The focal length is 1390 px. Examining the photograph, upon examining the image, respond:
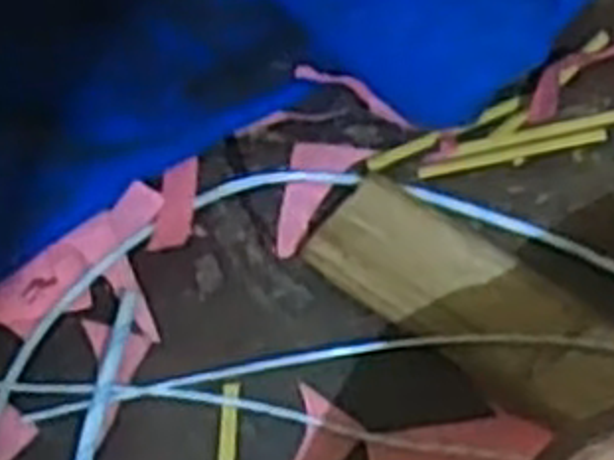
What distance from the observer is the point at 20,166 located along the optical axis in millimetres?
501

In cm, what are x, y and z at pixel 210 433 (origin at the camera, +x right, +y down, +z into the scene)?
(-3.2, 6.6, 45.1)

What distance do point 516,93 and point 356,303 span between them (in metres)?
0.113

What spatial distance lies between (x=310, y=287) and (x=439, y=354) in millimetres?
53

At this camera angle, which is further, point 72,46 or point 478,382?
point 72,46

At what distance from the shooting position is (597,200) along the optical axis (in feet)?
1.679

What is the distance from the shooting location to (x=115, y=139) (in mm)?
507

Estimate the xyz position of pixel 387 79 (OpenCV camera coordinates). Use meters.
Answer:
(0.030, -0.055, 0.507)

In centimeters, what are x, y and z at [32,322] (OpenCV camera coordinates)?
(-9.4, 3.2, 47.2)

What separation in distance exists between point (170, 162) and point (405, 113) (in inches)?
3.48

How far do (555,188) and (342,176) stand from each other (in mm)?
79

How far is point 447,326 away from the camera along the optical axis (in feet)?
1.520

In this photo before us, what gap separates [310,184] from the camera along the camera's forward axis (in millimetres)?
510

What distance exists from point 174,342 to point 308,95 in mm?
117

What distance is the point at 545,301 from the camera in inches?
18.30

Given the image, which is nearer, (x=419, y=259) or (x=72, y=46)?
(x=419, y=259)

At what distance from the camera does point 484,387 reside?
45.6 cm

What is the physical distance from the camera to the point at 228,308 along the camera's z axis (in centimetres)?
48.3

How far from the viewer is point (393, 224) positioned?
48.4 centimetres

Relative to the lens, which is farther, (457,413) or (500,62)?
(500,62)

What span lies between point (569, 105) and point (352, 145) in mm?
87
